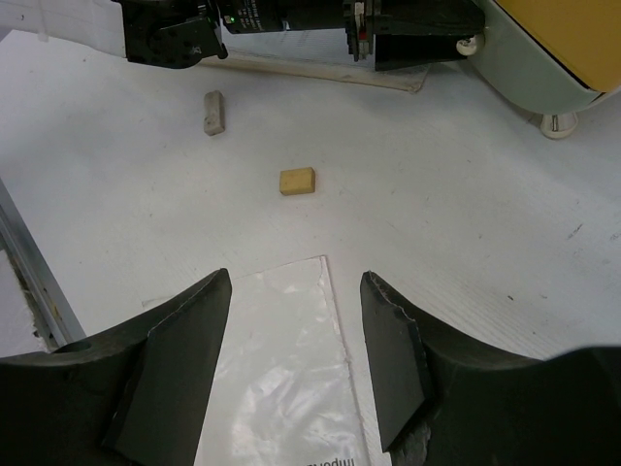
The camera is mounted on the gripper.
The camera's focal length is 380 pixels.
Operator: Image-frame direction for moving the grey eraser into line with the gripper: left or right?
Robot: right
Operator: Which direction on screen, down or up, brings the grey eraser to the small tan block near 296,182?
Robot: down
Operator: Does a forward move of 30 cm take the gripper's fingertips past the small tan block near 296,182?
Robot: yes
